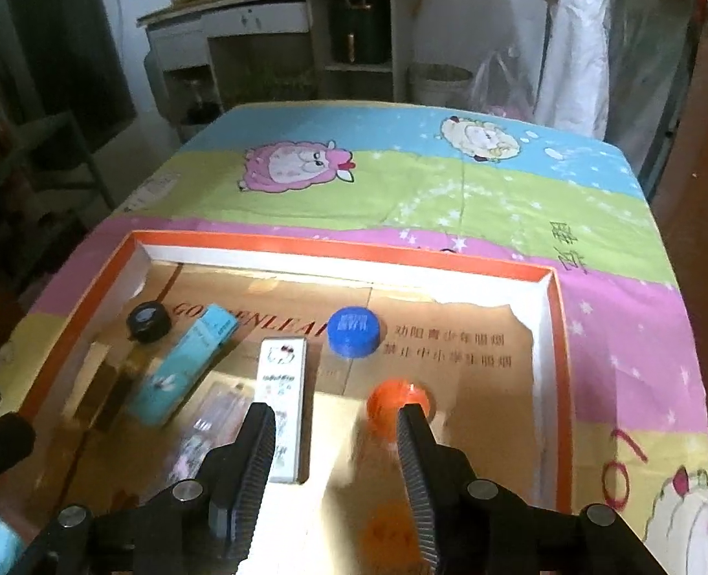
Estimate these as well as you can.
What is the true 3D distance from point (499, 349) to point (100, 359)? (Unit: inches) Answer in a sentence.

The segment joining point (499, 349) and point (100, 359) has a length of 9.9 in.

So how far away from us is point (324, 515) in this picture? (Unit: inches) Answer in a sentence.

From the lens, point (324, 515) is about 6.4 in away.

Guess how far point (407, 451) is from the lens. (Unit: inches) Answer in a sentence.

Along the camera's viewing axis, point (407, 451) is 4.0 in out.

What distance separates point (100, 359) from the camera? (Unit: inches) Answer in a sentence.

By my estimate, point (100, 359) is 8.8 in from the camera.

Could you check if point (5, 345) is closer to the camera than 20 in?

Yes

